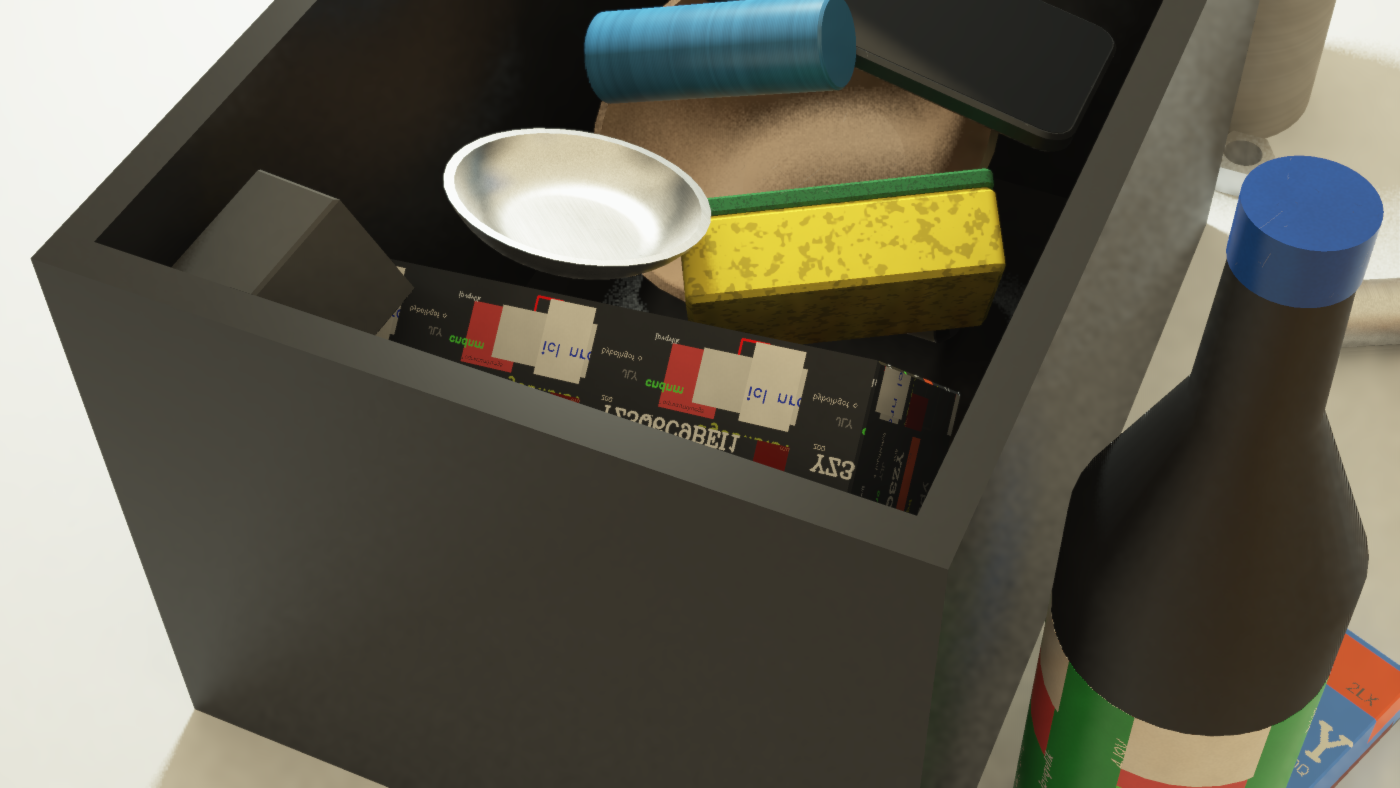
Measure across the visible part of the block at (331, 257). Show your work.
Real size: about 5.9 cm
Endpoints: (215, 218), (411, 284)
Size in pixels = sqrt((411 - 215)^2 + (284 - 218)^2) = 207 px
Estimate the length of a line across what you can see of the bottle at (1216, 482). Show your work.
Real size: about 6.5 cm
Endpoints: (1094, 458), (1357, 510)
Size in pixels = sqrt((1357 - 1094)^2 + (510 - 458)^2) = 268 px
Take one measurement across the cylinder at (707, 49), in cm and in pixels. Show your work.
Real size: about 9.4 cm
Endpoints: (584, 57), (855, 41)
Size in pixels = sqrt((855 - 584)^2 + (57 - 41)^2) = 271 px
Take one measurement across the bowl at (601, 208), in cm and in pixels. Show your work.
Real size: about 8.2 cm
Endpoints: (444, 180), (707, 228)
Size in pixels = sqrt((707 - 444)^2 + (228 - 180)^2) = 267 px
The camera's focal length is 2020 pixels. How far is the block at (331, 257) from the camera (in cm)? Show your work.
Distance from the camera = focal length * real size / size in pixels = 2020 * 5.9 / 207 = 57.6 cm
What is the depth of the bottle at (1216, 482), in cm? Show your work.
Distance from the camera = focal length * real size / size in pixels = 2020 * 6.5 / 268 = 49.0 cm
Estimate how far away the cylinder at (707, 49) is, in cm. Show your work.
Distance from the camera = focal length * real size / size in pixels = 2020 * 9.4 / 271 = 70.1 cm
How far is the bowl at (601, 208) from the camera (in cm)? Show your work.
Distance from the camera = focal length * real size / size in pixels = 2020 * 8.2 / 267 = 62.0 cm
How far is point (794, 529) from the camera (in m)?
0.484
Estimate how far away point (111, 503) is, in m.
0.769
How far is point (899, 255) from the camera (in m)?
0.640
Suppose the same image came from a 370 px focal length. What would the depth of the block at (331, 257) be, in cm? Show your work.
Distance from the camera = focal length * real size / size in pixels = 370 * 5.9 / 207 = 10.5 cm
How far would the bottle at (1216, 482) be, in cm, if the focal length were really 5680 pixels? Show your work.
Distance from the camera = focal length * real size / size in pixels = 5680 * 6.5 / 268 = 137.8 cm
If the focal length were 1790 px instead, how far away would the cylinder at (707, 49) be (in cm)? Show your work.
Distance from the camera = focal length * real size / size in pixels = 1790 * 9.4 / 271 = 62.1 cm
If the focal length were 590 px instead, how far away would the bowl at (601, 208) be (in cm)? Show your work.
Distance from the camera = focal length * real size / size in pixels = 590 * 8.2 / 267 = 18.1 cm
